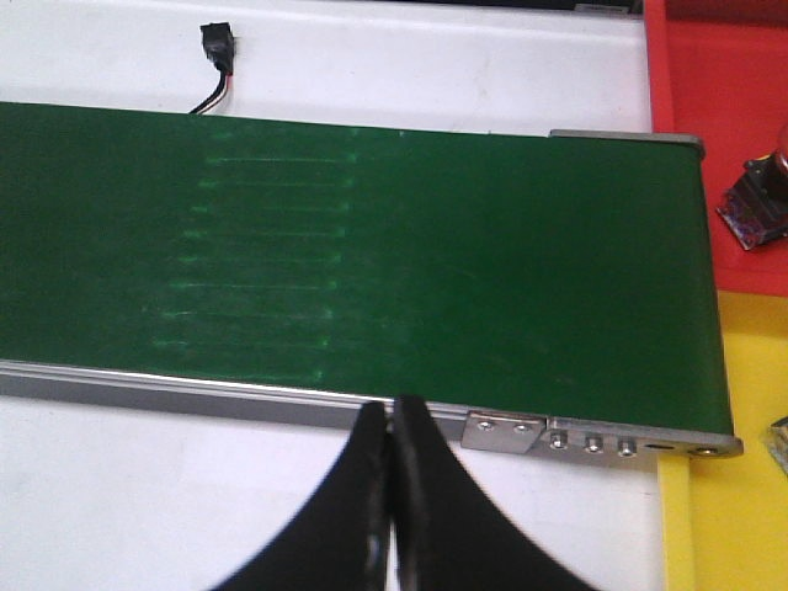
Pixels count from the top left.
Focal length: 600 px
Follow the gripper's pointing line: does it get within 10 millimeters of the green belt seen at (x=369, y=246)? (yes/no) no
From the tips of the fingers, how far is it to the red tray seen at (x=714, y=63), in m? 0.422 meters
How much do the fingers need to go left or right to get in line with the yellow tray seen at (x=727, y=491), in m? 0.164 meters right
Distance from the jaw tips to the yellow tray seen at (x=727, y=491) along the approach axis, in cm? 15.3 centimeters
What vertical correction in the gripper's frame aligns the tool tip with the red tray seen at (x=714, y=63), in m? 0.063 meters up
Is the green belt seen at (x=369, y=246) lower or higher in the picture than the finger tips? higher
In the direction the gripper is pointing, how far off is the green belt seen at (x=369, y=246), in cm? 18.6 centimeters
